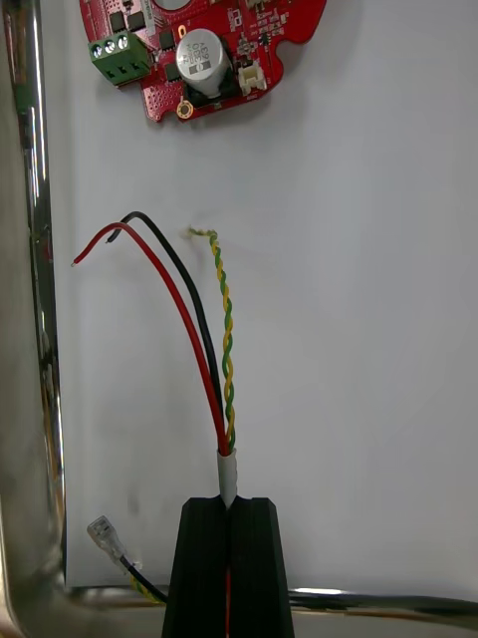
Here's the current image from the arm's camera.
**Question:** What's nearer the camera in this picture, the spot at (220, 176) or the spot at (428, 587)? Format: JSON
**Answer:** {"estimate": "spot at (220, 176)"}

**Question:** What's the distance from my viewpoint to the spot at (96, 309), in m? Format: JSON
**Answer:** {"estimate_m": 0.164}

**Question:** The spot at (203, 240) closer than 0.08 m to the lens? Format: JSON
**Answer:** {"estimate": false}

